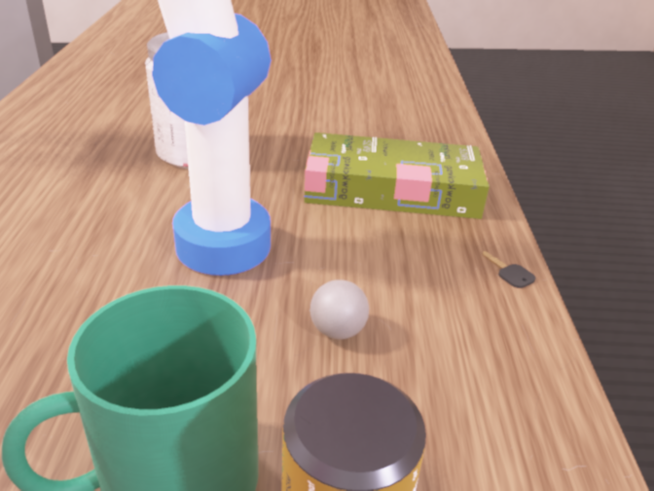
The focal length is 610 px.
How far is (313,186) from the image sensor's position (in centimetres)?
59.3

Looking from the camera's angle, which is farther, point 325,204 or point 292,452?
point 325,204

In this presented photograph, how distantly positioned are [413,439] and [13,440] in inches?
7.12

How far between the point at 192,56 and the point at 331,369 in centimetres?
23.0

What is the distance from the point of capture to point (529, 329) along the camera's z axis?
470 millimetres

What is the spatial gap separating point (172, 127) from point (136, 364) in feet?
1.101

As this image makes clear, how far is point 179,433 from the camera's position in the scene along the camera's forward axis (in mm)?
267

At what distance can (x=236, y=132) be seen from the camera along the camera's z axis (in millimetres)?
453

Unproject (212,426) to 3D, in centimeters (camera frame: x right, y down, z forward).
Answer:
(-5.1, 8.1, 27.5)

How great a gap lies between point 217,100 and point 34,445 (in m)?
0.244

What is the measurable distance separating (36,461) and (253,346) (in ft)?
0.541

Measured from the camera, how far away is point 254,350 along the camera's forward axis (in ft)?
0.955

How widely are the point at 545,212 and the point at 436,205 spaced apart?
150.0 centimetres

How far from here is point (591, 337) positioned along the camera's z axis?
4.894 ft

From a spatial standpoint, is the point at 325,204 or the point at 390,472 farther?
the point at 325,204

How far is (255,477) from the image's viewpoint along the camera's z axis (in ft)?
1.120

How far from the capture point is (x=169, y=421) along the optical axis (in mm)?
261

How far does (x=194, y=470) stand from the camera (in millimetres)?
285

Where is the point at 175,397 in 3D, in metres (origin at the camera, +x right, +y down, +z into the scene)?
(-0.092, 0.092, 0.372)

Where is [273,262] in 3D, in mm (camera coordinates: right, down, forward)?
(-45, 14, 523)
